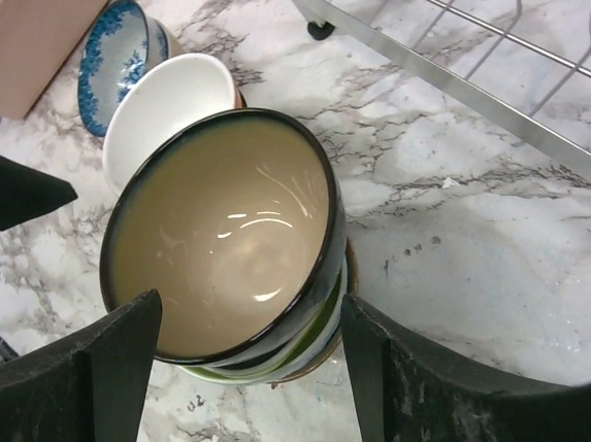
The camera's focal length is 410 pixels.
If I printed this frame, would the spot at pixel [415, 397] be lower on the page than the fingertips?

Yes

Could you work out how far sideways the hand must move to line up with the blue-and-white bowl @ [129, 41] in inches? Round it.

Left by 5 in

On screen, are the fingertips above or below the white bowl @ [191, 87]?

Below

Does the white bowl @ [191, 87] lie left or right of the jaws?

Left

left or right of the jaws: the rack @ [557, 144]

Right

